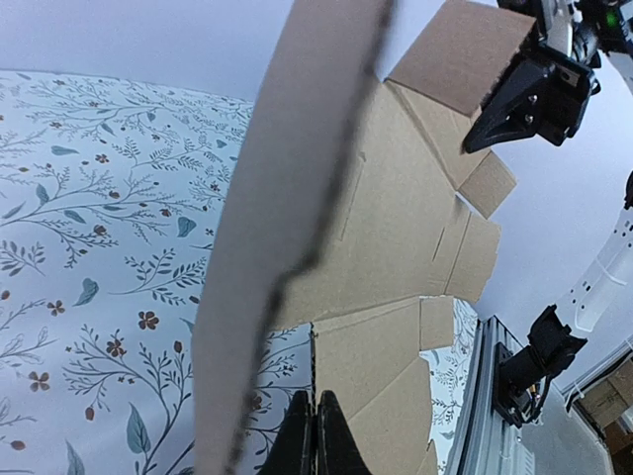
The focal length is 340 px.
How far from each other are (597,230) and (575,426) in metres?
0.433

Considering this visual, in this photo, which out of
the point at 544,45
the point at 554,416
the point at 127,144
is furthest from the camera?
the point at 554,416

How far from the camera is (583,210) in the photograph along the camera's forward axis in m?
0.532

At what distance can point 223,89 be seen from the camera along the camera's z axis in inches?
26.53

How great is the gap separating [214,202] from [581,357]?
0.804 meters

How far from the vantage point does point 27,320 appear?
0.156 m

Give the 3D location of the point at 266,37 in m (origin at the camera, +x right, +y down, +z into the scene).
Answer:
(-0.102, -0.420, 0.641)

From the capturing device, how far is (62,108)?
1.056 ft

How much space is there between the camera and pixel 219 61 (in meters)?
0.606

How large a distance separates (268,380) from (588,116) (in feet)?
2.356

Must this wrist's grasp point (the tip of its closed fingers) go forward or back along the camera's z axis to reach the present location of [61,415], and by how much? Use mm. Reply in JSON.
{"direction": "forward", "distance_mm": 41}

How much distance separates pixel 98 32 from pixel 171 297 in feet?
1.428

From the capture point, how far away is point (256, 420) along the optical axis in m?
0.211

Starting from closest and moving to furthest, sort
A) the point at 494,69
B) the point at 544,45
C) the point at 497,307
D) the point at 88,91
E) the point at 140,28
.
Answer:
the point at 494,69 → the point at 544,45 → the point at 88,91 → the point at 140,28 → the point at 497,307

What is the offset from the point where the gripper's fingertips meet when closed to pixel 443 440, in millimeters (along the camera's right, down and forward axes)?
(136, 167, 197)

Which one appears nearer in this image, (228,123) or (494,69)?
(494,69)

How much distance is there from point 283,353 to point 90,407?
0.533 feet

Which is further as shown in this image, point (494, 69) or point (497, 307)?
point (497, 307)

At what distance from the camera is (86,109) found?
35.1 cm

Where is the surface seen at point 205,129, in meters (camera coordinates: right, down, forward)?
(-0.176, -0.166, 0.511)

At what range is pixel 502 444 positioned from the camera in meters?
0.333

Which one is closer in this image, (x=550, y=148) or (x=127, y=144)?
(x=127, y=144)

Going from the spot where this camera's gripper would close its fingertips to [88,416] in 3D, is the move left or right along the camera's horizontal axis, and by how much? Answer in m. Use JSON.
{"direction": "left", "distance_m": 0.130}

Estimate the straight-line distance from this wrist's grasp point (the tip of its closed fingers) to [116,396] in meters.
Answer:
0.148

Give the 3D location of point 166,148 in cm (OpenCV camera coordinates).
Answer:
(-19.1, -10.8, 40.2)

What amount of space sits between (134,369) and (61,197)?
6.70 inches

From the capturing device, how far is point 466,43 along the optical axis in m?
0.099
